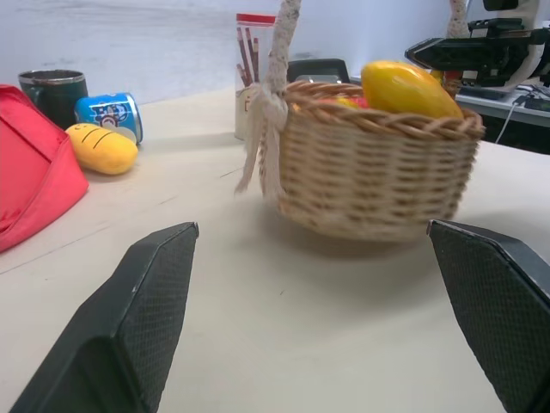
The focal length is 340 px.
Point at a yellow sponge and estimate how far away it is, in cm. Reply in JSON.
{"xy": [104, 151], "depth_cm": 40.1}
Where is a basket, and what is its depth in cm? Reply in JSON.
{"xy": [354, 174], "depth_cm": 24.7}
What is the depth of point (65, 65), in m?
0.604
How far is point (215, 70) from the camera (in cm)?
84.2
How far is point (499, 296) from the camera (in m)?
0.070
